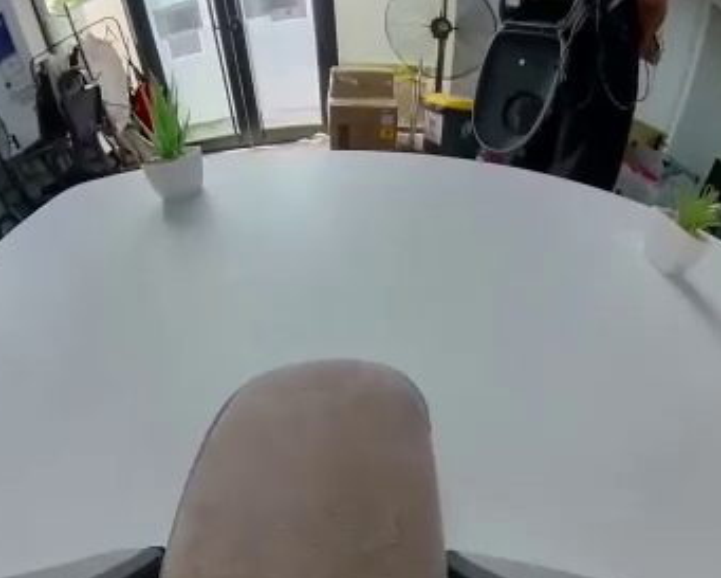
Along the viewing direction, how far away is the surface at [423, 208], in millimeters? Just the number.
321
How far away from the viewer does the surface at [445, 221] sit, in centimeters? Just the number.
30.5
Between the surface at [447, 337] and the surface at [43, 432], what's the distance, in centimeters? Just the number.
26.1
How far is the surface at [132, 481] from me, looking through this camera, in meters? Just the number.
0.109
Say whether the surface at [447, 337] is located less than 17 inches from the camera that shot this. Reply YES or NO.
YES
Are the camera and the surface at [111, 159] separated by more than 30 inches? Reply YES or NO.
YES
